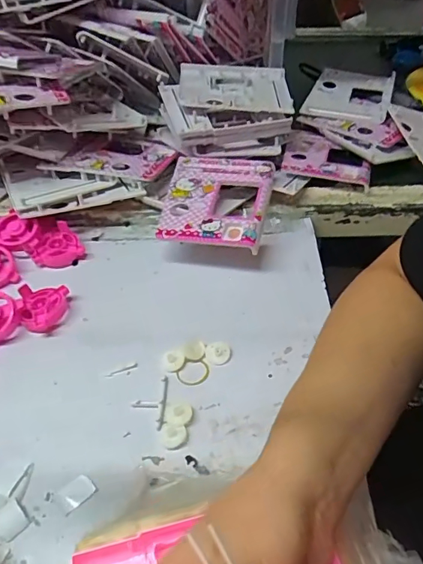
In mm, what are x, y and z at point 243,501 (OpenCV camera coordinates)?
(15, 102, 212)

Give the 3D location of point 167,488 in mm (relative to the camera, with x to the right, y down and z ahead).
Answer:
(-33, 160, 357)

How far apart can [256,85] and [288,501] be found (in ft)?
1.857

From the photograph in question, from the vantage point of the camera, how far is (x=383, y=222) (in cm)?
57.3

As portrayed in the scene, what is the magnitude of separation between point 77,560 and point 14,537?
3.12 inches

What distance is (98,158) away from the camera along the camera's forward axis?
1.955ft

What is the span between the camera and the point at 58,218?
553 mm

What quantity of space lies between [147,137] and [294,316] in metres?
0.346

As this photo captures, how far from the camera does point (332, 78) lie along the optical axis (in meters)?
0.741

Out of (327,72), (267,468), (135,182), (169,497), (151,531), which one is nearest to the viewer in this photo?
(267,468)

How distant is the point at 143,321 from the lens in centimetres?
47.7

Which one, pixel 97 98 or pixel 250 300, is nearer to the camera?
pixel 250 300

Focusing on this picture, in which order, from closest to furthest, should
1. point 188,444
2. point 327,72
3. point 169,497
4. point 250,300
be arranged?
point 169,497 → point 188,444 → point 250,300 → point 327,72

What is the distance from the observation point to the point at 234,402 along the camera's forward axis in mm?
408

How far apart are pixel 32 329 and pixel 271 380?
0.241m

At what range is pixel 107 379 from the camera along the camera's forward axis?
436 millimetres

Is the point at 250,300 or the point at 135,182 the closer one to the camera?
the point at 250,300

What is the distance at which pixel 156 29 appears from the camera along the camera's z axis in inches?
24.40

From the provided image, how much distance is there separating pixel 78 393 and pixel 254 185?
296 mm

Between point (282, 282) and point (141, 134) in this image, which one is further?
point (141, 134)

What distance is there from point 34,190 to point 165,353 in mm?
267

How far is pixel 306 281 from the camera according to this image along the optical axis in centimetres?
50.6

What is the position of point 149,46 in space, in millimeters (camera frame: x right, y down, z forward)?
(-79, -305, 639)
